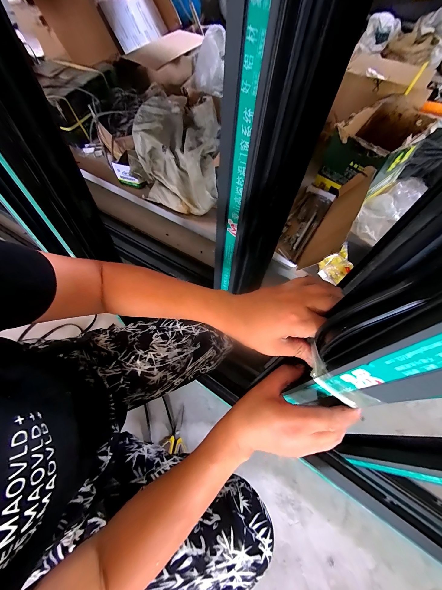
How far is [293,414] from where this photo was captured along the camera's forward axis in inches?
9.06

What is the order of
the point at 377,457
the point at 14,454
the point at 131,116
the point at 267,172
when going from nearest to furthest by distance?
the point at 14,454, the point at 267,172, the point at 377,457, the point at 131,116

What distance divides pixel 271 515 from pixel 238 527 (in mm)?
336

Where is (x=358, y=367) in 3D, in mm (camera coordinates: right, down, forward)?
(108, 57, 171)

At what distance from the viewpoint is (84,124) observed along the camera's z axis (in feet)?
3.503

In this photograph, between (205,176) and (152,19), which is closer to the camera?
(205,176)

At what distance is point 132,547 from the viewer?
9.19 inches

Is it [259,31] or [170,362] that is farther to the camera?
[170,362]

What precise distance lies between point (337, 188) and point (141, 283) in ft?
3.200

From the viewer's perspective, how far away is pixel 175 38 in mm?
1267

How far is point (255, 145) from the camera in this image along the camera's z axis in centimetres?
28.2

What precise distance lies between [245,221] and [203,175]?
0.467 metres

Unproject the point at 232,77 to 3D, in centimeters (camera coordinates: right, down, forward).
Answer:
(1.3, -23.7, 23.7)

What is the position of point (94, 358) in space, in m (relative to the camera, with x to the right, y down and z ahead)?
(-0.260, 0.130, 0.448)

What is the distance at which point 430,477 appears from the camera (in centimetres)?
38.6

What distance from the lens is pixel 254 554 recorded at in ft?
1.201

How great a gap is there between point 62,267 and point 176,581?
0.492 m

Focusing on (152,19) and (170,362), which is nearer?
(170,362)

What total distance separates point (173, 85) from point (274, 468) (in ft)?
6.158

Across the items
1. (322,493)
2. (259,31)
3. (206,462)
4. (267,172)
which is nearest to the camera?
(259,31)

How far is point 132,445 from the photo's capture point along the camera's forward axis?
444 mm

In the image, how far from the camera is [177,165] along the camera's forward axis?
794 millimetres

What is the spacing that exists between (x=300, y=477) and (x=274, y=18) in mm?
910
